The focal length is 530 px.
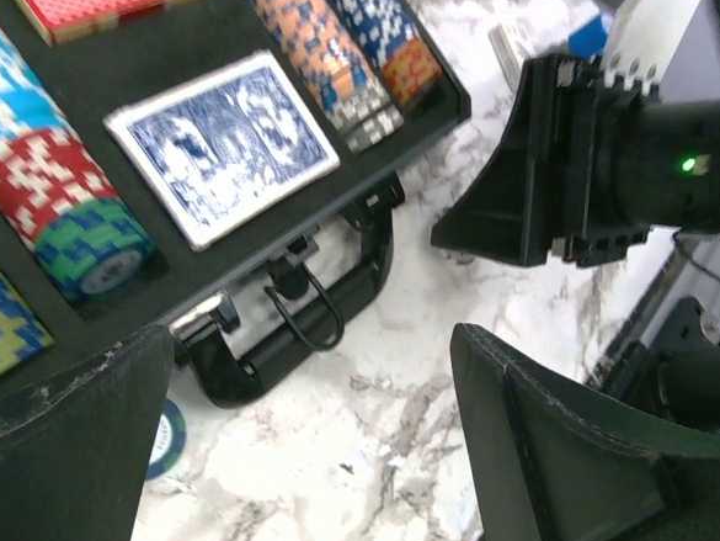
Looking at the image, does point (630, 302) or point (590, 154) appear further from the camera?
point (630, 302)

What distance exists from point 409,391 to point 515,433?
0.23 metres

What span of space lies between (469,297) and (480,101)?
166 millimetres

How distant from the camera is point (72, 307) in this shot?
20.0 centimetres

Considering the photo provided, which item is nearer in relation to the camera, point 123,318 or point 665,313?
point 123,318

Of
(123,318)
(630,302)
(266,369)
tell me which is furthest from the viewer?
(630,302)

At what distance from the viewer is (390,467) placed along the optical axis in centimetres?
31.0

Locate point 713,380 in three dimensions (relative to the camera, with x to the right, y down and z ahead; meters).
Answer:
(0.262, 0.081, 0.403)

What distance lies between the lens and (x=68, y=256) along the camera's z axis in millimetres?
192

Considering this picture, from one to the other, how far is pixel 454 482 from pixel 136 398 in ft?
0.85

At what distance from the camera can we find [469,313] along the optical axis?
370 millimetres

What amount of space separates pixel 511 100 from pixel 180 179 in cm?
32.2

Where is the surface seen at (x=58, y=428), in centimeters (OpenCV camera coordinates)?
(-4.9, 2.5, 8.4)

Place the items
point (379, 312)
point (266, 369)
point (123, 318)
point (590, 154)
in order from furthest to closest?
point (379, 312)
point (266, 369)
point (590, 154)
point (123, 318)

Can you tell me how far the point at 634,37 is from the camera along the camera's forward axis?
9.85 inches

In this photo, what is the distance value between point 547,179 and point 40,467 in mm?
241

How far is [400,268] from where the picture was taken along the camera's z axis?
34.8cm

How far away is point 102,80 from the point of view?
0.736 feet

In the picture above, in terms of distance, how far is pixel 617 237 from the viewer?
28.1 centimetres

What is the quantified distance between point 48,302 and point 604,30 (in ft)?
1.47

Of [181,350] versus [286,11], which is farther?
[286,11]

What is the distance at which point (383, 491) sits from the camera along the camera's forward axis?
0.30 m

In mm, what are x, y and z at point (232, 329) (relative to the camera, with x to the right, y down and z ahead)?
(-58, 26, 237)
